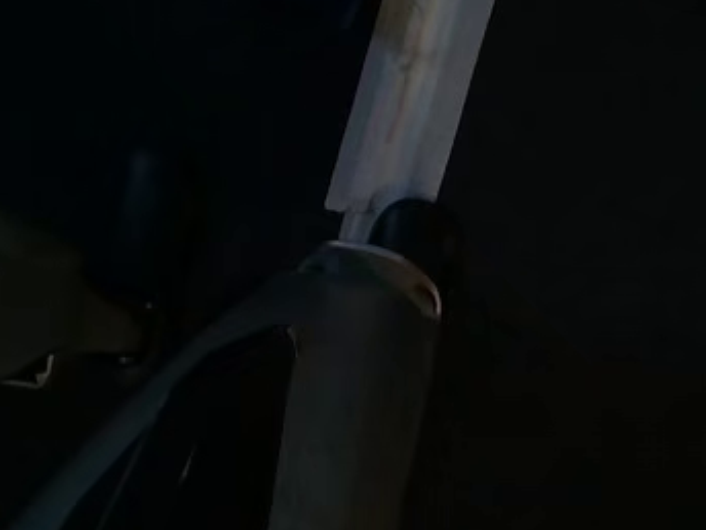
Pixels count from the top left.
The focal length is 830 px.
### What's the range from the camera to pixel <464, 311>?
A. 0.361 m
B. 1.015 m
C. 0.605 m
C. 0.605 m

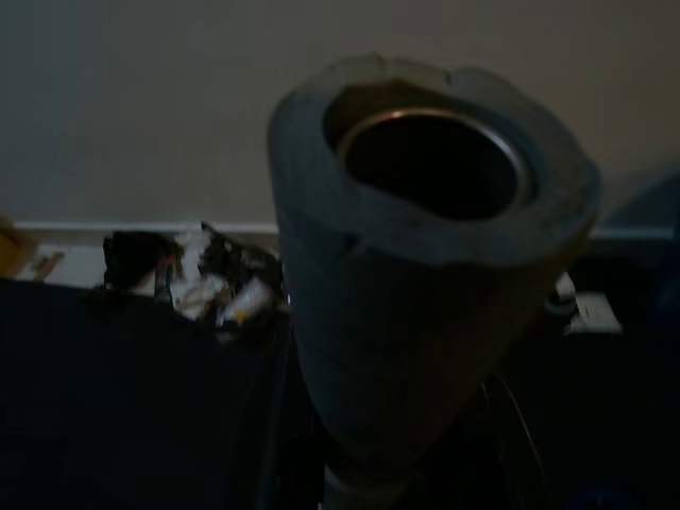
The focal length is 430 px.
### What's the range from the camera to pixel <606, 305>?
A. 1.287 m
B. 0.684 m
B. 0.684 m

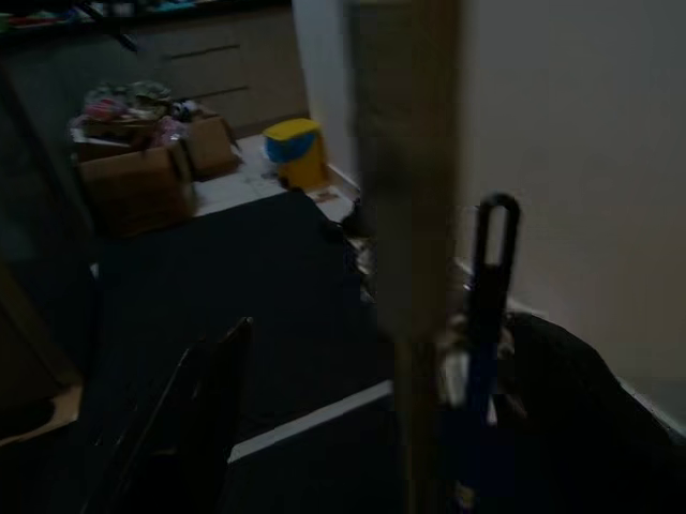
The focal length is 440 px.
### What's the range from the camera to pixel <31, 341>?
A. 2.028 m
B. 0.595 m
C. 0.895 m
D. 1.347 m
C. 0.895 m

